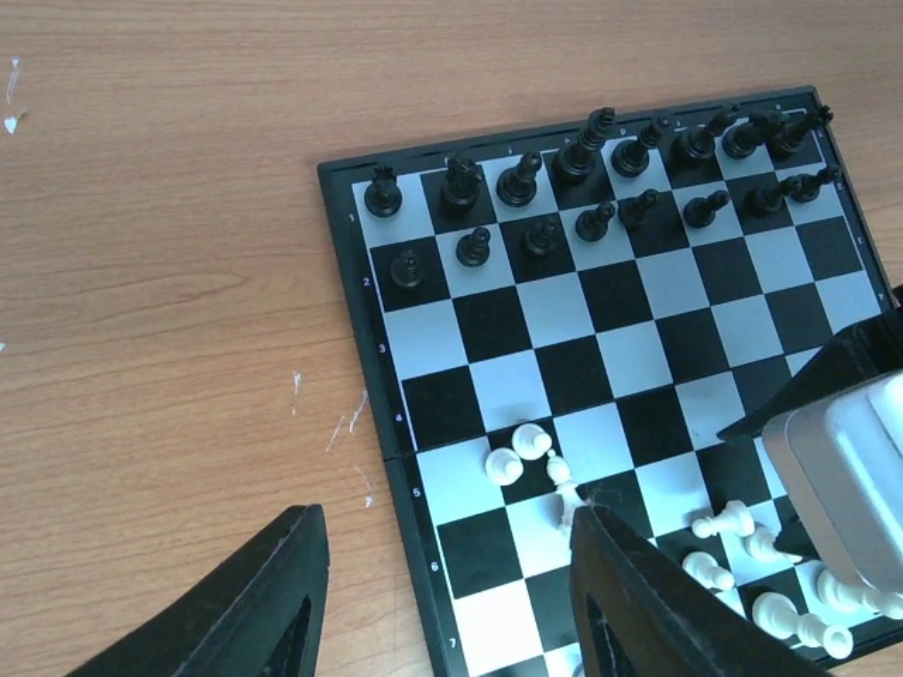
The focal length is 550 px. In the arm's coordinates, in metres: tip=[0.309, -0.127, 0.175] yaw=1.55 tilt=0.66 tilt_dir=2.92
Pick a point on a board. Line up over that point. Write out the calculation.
Board: pixel (494, 326)
Going straight down, the gripper lands at: (399, 491)
Error right in the image ≈ 0.043 m
Error up in the image ≈ 0.074 m
Image right, in the arm's axes = (cos(yaw), sin(yaw)) = (cos(1.55), sin(1.55)) = (0.021, 1.000)
Image up, in the arm's axes = (-sin(yaw), cos(yaw)) = (-1.000, 0.021)
Move = error right * image right + error up * image up = 0.043 * (0.021, 1.000) + 0.074 * (-1.000, 0.021) = (-0.073, 0.045) m
New position = tip + move = (0.309, -0.127) + (-0.073, 0.045) = (0.236, -0.082) m
Distance to move = sqrt((-0.073)^2 + 0.045^2) = 0.086 m
Lined up before moving (within 0.02 m)? 0.086 >= 0.02, so no
